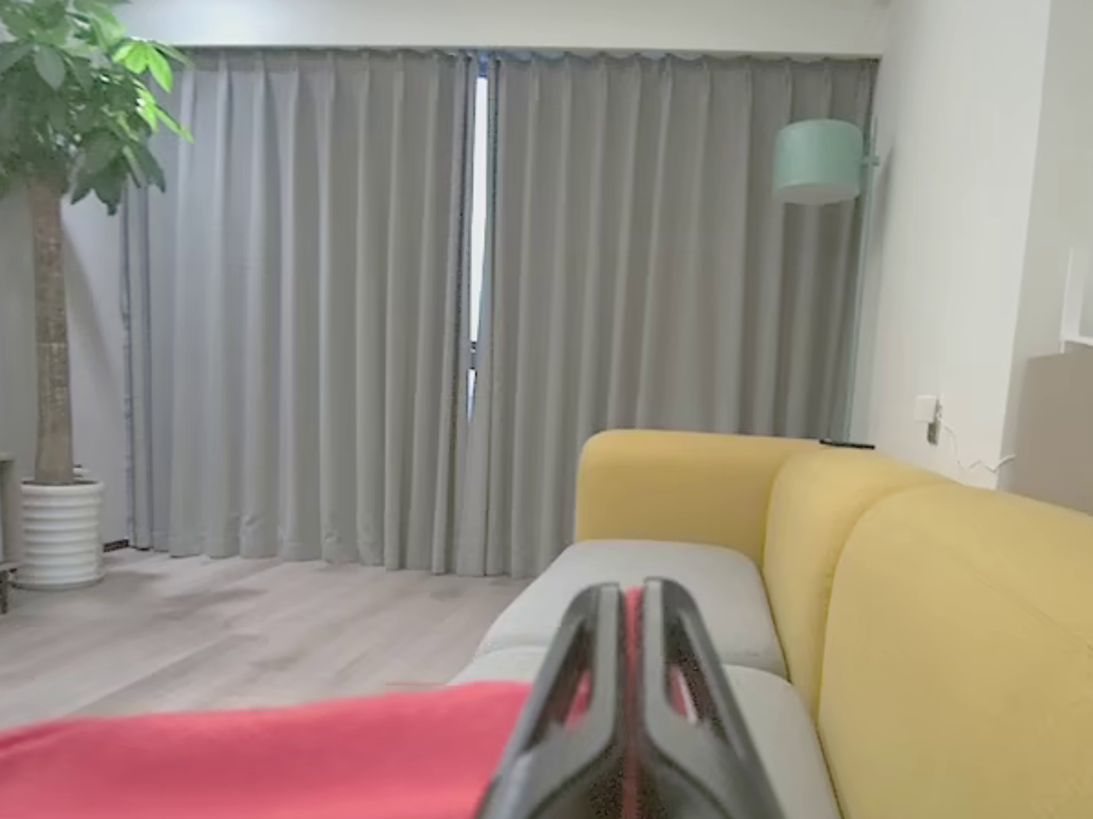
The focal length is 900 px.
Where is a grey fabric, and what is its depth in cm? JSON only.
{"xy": [298, 244], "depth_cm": 356.4}
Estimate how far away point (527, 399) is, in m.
3.549
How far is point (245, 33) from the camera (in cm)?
340.9
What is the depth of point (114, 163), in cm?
282.7
